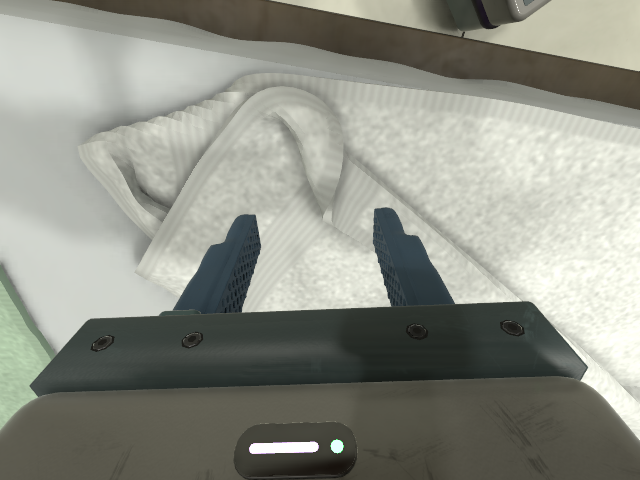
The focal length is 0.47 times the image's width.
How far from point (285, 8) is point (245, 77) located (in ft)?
0.757

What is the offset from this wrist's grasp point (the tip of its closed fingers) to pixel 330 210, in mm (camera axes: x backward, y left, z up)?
(-41, -9, 13)

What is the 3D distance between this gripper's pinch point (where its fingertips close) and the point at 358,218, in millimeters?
70

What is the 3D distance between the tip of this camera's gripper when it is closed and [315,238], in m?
0.081

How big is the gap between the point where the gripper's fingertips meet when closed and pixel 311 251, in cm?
8.9

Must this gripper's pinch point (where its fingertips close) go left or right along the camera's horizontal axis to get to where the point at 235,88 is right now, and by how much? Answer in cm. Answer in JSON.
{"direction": "left", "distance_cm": 4.8}

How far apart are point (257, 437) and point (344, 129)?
192mm

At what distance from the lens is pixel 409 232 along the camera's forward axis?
0.228 metres

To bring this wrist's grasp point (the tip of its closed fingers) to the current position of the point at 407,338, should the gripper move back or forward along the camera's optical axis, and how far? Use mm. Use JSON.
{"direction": "back", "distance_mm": 96}

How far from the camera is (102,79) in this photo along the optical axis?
198 mm

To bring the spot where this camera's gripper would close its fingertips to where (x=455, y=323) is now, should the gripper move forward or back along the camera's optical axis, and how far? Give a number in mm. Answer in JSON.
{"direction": "back", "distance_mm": 93}

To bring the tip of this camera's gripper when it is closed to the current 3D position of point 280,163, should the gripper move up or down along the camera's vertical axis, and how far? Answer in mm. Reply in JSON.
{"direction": "up", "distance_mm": 46}

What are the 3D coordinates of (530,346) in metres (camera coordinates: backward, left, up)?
(-0.065, -0.043, -0.022)

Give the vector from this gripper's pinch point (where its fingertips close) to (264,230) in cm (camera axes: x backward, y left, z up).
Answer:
(-7.7, 4.0, 0.1)

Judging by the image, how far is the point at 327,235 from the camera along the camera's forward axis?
24.3 cm

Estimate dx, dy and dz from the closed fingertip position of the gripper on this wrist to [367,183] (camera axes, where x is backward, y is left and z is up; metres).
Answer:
(-0.049, -0.034, 0.032)

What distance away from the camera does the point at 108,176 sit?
0.690ft

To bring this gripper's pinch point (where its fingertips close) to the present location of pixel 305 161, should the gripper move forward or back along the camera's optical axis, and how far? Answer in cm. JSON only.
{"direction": "forward", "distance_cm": 2.5}

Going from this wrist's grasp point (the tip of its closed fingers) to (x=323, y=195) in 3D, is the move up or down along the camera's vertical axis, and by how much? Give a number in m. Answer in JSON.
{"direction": "up", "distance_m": 0.022}

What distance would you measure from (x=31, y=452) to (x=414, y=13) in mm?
868
